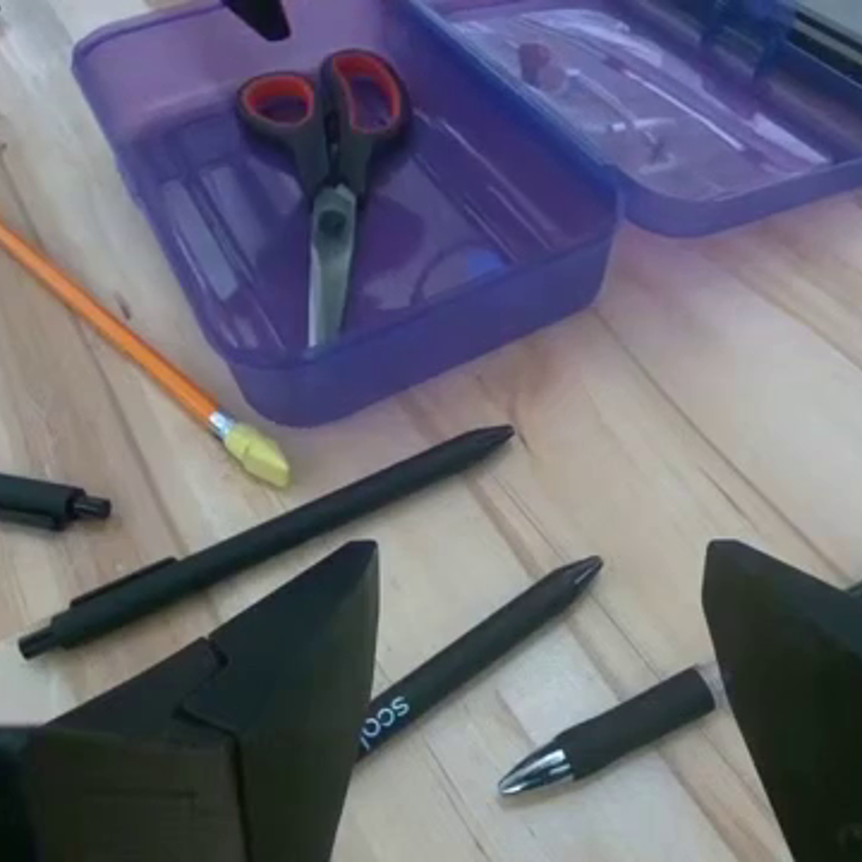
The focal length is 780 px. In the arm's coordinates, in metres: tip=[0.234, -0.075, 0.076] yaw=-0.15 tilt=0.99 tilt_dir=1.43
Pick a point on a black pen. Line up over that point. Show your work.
Black pen: at (532, 609)
Where the gripper would land: (523, 751)
Offset right in the picture: about 0.003 m
Offset up in the picture: about 0.034 m
Picture right, in the arm's axes = (cos(yaw), sin(yaw)) = (cos(-0.15), sin(-0.15)) = (0.989, -0.149)
Picture up, in the arm's axes = (-sin(yaw), cos(yaw)) = (0.149, 0.989)
Move = offset right * picture right + offset up * picture up = 0.003 * (0.989, -0.149) + 0.034 * (0.149, 0.989) = (0.008, 0.033) m
Goal = tip + move = (0.234, -0.075) + (0.008, 0.033) = (0.242, -0.042) m
Distance to move = sqrt(0.008^2 + 0.033^2) = 0.034 m
Lined up to begin with (within 0.02 m)? 0.034 >= 0.02, so no
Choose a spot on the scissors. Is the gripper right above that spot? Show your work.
Scissors: at (305, 116)
Where the gripper would land: (523, 751)
Offset right in the picture: about -0.083 m
Offset up in the picture: about 0.256 m
Picture right, in the arm's axes = (cos(yaw), sin(yaw)) = (cos(-0.15), sin(-0.15)) = (0.989, -0.149)
Picture up, in the arm's axes = (-sin(yaw), cos(yaw)) = (0.149, 0.989)
Move = offset right * picture right + offset up * picture up = -0.083 * (0.989, -0.149) + 0.256 * (0.149, 0.989) = (-0.044, 0.266) m
Goal = tip + move = (0.234, -0.075) + (-0.044, 0.266) = (0.190, 0.191) m
Distance to move = sqrt((-0.044)^2 + 0.266^2) = 0.270 m
Lined up (within 0.02 m)? 0.270 >= 0.02, so no
